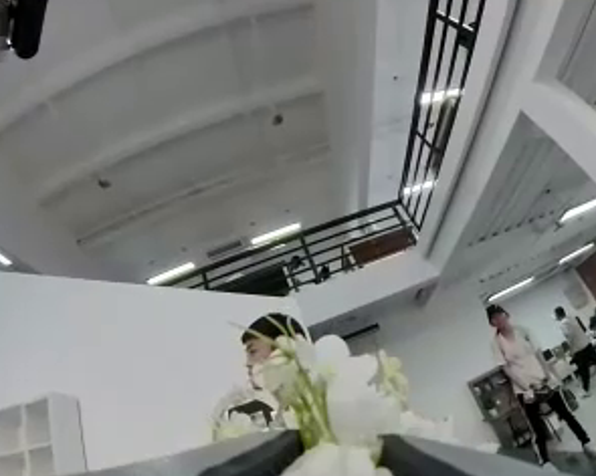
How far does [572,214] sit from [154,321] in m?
4.648

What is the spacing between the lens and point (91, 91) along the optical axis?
4.286m

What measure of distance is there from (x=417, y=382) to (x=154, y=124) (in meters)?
5.926

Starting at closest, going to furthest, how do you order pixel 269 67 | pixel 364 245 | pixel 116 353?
1. pixel 116 353
2. pixel 364 245
3. pixel 269 67

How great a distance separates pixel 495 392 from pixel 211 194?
624.1 centimetres

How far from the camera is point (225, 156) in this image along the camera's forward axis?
5899mm

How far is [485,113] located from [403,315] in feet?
11.040

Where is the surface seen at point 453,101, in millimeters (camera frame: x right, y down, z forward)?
(1536, -1438, 2829)

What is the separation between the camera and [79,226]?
19.087 feet

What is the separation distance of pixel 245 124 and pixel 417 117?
3.330 meters

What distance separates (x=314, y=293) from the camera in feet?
11.726

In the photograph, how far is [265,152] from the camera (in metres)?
6.090

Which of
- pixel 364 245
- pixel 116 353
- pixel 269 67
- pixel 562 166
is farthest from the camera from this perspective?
pixel 269 67

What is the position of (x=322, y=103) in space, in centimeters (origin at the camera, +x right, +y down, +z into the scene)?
(42.2, -255.8, 570.6)

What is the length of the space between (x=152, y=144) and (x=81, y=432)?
4677mm

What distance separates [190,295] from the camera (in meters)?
2.120

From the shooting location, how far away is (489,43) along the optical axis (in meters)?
1.621

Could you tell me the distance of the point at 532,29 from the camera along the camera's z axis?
134.7 cm

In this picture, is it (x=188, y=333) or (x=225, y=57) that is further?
(x=225, y=57)

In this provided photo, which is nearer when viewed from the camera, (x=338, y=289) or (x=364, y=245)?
(x=338, y=289)

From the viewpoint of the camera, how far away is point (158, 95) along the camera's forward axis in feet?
15.563

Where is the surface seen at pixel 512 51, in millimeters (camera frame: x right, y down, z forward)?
(1286, -1230, 1550)
